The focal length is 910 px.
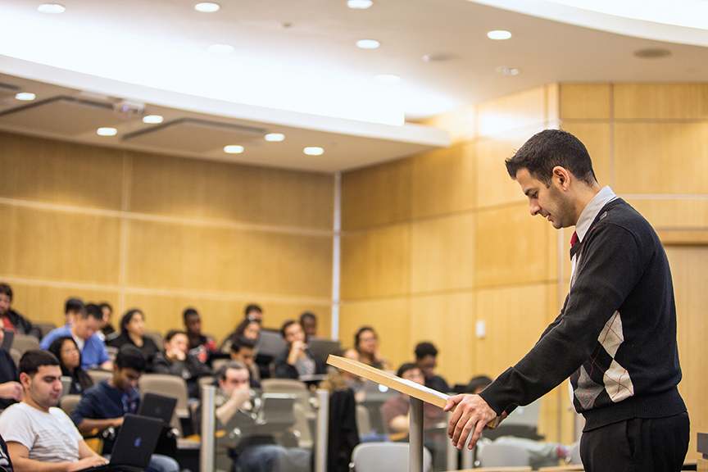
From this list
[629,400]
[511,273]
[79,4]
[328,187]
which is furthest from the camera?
[328,187]

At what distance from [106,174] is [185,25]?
10.6ft

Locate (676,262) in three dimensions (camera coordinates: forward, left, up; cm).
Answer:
(824, -293, -24)

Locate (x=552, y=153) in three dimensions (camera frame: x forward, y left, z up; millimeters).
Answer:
(2201, -483, 200)

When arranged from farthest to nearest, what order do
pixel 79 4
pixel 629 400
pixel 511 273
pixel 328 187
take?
1. pixel 328 187
2. pixel 511 273
3. pixel 79 4
4. pixel 629 400

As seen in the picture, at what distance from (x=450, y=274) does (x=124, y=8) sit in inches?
173

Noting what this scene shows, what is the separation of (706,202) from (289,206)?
201 inches

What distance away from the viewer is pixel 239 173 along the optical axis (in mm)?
11102

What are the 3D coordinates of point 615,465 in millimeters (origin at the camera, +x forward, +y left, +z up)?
(2053, -593, -521)

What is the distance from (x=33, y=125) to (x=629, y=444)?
823cm

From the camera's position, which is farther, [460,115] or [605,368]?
[460,115]

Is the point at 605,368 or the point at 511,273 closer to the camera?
the point at 605,368

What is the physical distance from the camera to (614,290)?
202cm

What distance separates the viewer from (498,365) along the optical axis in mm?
8898

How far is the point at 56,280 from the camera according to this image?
981 centimetres

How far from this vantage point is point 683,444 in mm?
2059

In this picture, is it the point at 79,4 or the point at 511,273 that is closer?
the point at 79,4

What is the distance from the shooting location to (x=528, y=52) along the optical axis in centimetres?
773

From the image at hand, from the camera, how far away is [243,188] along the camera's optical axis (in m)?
11.1

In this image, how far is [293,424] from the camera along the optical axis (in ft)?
20.4

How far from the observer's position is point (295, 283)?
11328mm

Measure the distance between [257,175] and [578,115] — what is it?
4.29m

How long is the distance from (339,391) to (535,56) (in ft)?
11.2
